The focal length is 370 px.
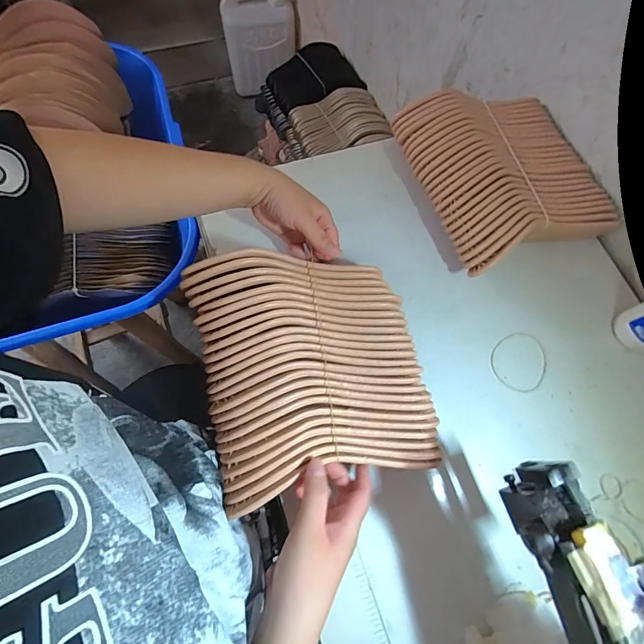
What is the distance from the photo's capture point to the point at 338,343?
40.5 cm

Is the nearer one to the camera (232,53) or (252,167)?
(252,167)

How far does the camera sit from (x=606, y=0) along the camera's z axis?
1.360ft

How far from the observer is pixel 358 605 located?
37.3 cm

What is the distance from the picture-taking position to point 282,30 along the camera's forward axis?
132.6 cm

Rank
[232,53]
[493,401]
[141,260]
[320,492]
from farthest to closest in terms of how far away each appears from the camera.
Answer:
[232,53], [141,260], [493,401], [320,492]

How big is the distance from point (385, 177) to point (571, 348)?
1.105 feet

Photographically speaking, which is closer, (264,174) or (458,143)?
(264,174)

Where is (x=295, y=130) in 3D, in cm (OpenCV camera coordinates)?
(-6.9, -50.5, 97.9)

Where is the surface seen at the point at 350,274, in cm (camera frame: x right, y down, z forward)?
(3.3, -5.4, 43.0)

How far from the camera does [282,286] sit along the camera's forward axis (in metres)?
0.41

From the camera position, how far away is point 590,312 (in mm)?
476

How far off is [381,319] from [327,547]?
0.741 feet

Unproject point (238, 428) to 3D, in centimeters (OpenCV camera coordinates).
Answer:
(-8.2, 10.4, 36.4)

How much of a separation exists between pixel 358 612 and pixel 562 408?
1.047 feet

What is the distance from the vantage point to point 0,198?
252 millimetres

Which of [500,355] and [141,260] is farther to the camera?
[141,260]

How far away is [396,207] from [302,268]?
19.5 centimetres

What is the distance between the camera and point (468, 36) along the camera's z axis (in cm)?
61.3

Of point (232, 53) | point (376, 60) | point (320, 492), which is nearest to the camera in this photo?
point (320, 492)

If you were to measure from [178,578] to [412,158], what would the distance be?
0.50 meters

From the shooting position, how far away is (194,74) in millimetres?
1564

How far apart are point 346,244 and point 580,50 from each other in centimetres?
36.9
